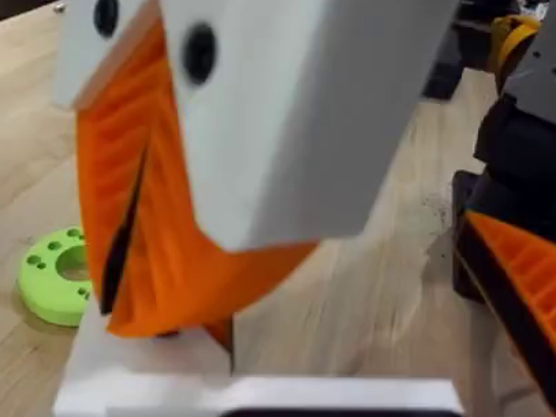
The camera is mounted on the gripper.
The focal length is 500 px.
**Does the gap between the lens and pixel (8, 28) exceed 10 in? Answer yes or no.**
yes

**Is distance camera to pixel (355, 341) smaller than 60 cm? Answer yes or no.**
yes

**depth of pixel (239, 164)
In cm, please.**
8.5

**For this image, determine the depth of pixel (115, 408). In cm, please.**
8.3

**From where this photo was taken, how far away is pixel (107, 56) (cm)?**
12.3

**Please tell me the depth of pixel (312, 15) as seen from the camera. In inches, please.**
2.9

